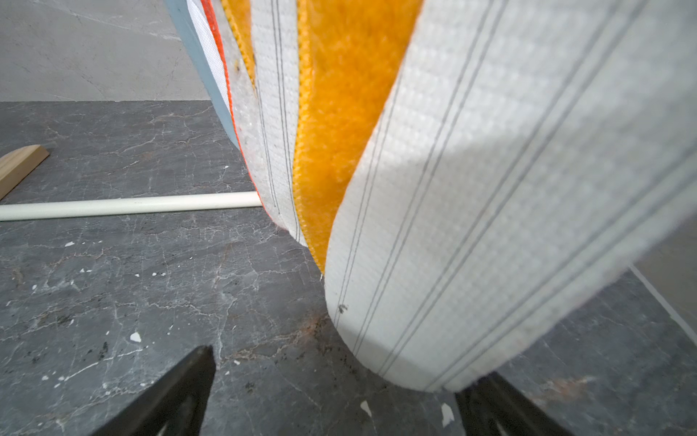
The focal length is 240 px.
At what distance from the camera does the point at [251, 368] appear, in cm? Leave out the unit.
15.9

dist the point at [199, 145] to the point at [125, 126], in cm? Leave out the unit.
13.0

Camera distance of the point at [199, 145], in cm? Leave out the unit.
31.1

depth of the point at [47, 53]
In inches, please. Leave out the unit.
13.8

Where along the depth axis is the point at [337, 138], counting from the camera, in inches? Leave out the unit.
2.3

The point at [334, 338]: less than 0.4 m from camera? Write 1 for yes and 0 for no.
1

